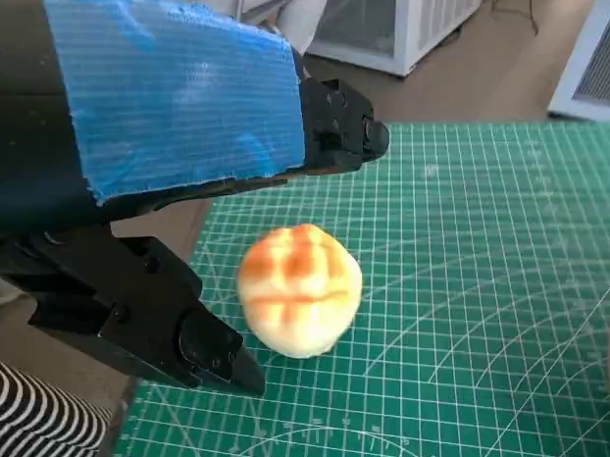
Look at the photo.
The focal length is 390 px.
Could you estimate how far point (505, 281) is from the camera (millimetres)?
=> About 245 millimetres.
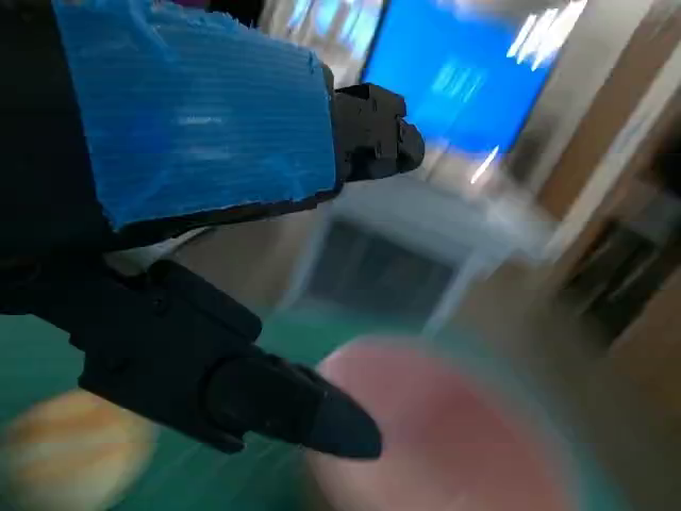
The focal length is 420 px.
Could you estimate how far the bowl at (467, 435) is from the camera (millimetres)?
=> About 371 millimetres.
